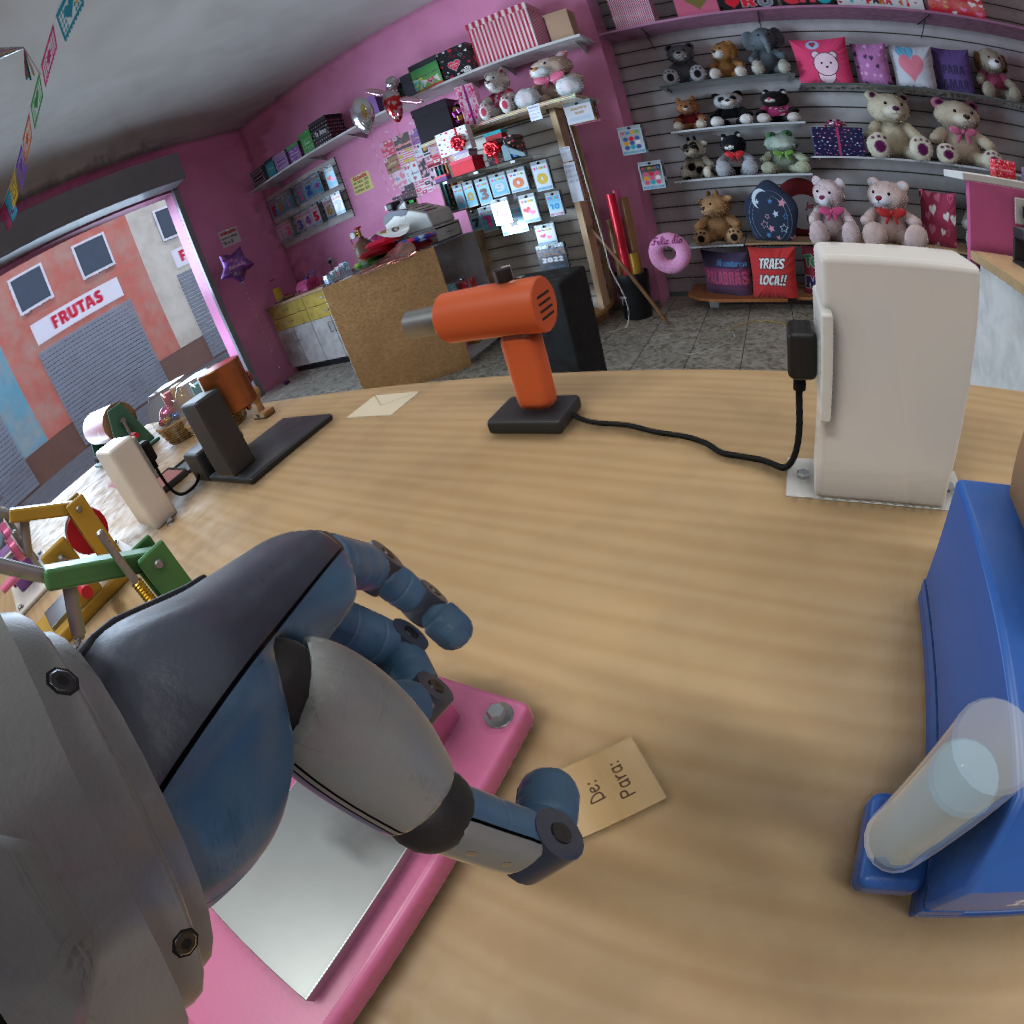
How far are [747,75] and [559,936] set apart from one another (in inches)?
162.49

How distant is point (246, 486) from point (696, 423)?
0.651 metres

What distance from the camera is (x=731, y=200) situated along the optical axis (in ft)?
10.393

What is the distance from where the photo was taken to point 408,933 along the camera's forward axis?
7.36 inches

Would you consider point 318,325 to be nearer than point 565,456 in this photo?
No

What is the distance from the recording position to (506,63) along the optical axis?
8.853 feet

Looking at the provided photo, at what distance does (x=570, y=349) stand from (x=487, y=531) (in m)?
1.990

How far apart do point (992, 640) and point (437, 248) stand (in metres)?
4.274

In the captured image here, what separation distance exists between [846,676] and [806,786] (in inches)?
2.97

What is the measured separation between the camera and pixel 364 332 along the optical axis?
3.330 meters

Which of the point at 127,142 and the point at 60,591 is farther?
the point at 127,142

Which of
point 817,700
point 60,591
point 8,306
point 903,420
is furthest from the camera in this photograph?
point 8,306

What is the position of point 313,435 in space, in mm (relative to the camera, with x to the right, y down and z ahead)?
(-336, -130, 803)

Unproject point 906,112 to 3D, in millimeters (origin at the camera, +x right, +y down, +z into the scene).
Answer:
(2669, -2703, 1870)

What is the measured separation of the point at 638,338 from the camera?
3272 millimetres

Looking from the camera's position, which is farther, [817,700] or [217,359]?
[217,359]

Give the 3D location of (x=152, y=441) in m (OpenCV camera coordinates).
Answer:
(-1.082, -0.212, 1.241)

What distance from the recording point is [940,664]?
0.644 feet

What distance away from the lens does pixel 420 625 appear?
162 millimetres

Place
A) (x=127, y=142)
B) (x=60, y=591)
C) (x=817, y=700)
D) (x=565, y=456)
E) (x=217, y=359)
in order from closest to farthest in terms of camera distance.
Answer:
(x=817, y=700) → (x=565, y=456) → (x=60, y=591) → (x=127, y=142) → (x=217, y=359)

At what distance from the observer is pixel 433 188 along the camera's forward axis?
3.865m

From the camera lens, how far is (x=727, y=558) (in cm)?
34.9

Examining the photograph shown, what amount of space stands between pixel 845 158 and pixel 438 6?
3.439 meters
